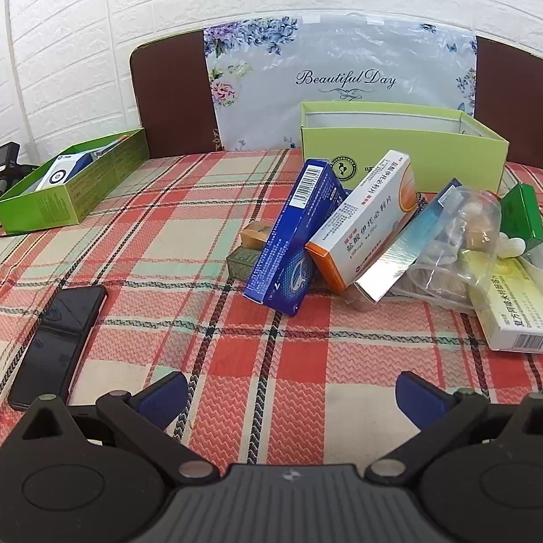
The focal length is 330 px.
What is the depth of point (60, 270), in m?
0.32
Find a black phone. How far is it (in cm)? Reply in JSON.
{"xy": [51, 359], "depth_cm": 22.5}
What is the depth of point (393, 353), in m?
0.22
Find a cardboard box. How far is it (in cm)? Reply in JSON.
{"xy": [519, 321], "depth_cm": 18.5}
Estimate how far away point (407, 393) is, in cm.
12.2
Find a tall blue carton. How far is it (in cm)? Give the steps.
Pixel: (277, 284)
Edges: (268, 306), (331, 167)
Apparent size = √((331 − 268)² + (306 − 167)²) = 153 px
True size ≈ 10.7 cm
Depth = focal length × true size ÷ apparent size = 330 × 10.7 ÷ 153 = 23.1 cm
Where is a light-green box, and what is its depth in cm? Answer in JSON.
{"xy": [448, 145], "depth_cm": 32.2}
